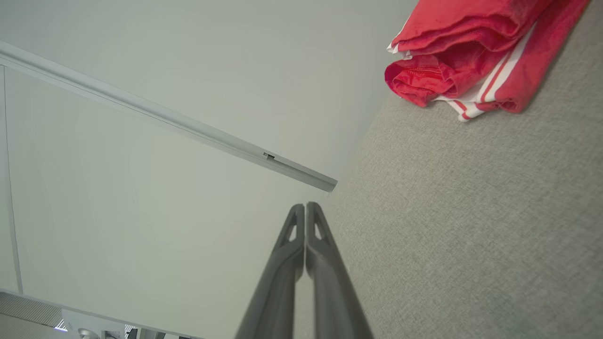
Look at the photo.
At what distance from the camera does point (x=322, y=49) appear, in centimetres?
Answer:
61.6cm.
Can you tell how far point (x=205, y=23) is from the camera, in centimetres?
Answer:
58.0cm.
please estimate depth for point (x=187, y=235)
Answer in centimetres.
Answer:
86.6cm.
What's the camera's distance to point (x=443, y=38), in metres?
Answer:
0.198m.
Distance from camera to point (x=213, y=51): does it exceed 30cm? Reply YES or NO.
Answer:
YES.
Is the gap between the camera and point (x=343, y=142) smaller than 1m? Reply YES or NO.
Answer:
YES.
